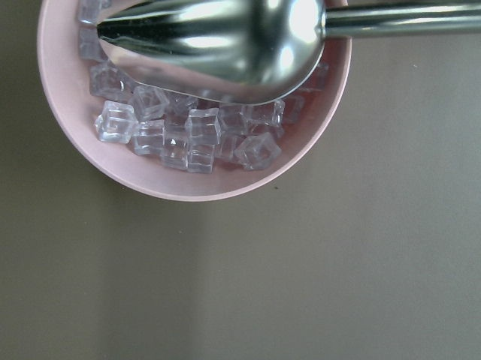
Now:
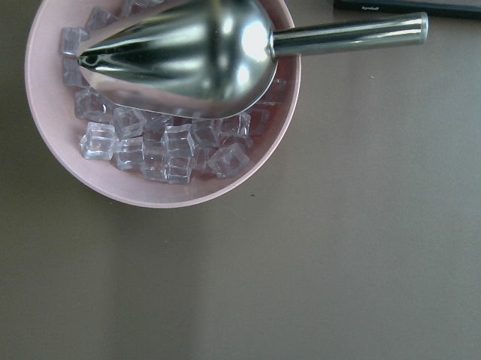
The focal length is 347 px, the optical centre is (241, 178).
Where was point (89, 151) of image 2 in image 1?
[104, 133]
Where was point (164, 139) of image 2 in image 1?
[188, 124]
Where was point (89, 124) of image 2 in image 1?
[106, 102]
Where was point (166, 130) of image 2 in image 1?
[190, 114]
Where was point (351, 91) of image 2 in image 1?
[391, 81]
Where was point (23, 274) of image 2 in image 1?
[28, 259]
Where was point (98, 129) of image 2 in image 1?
[116, 109]
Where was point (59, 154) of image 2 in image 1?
[73, 136]
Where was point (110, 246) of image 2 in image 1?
[121, 234]
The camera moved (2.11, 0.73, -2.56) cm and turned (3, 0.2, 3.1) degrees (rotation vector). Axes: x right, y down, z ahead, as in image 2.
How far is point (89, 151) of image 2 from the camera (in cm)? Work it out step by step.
In image 1: (104, 133)
Lens distortion: small
Without the rotation = (104, 133) rotated by (-3, -0.2, -3.1) degrees = (102, 159)
Parallax in x = 102 - 89 = 13 px
Pixels from centre = 102 - 241 = -139 px
Depth = (focal length * move right - pixels from centre * move ahead) / parallax = (347 * 2.11 - (-139) * (-2.56)) / 13 = (732.17 - 355.84) / 13 = 376.33 / 13 = 28.9 cm
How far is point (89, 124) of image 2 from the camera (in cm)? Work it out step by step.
In image 1: (106, 102)
Lens distortion: small
Without the rotation = (106, 102) rotated by (-3, -0.2, -3.1) degrees = (102, 128)
Parallax in x = 102 - 89 = 13 px
Pixels from centre = 102 - 241 = -139 px
Depth = (focal length * move right - pixels from centre * move ahead) / parallax = (347 * 2.11 - (-139) * (-2.56)) / 13 = (732.17 - 355.84) / 13 = 376.33 / 13 = 28.9 cm
